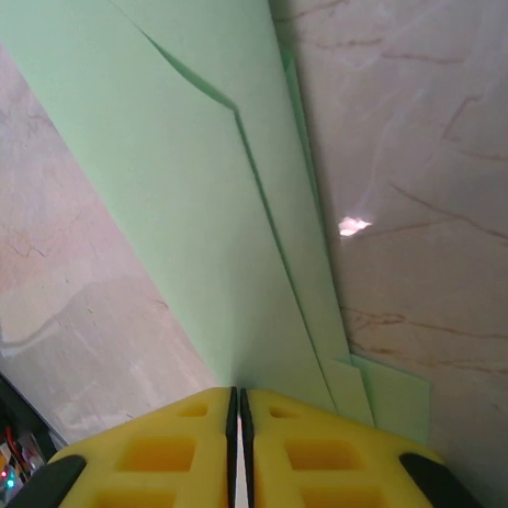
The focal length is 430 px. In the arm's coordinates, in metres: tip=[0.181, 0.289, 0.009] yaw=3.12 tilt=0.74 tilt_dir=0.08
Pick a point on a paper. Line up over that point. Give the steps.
Paper: at (398, 395)
Where the gripper would land: (249, 401)
Gap right in the picture ≈ 0.029 m
Gap up in the picture ≈ 0.026 m
Picture right, in the arm's axes = (cos(yaw), sin(yaw)) = (cos(3.12), sin(3.12)) = (-1.000, 0.022)
Picture up, in the arm's axes = (-sin(yaw), cos(yaw)) = (-0.022, -1.000)
Move = gap right * picture right + gap up * picture up = 0.029 * (-1.000, 0.022) + 0.026 * (-0.022, -1.000) = (-0.030, -0.025) m
Target = tip + move = (0.181, 0.289) + (-0.030, -0.025) = (0.151, 0.264) m
Length of the move = sqrt((-0.030)^2 + (-0.025)^2) = 0.039 m
Lined up to begin with (within 0.02 m)? 0.039 >= 0.02, so no
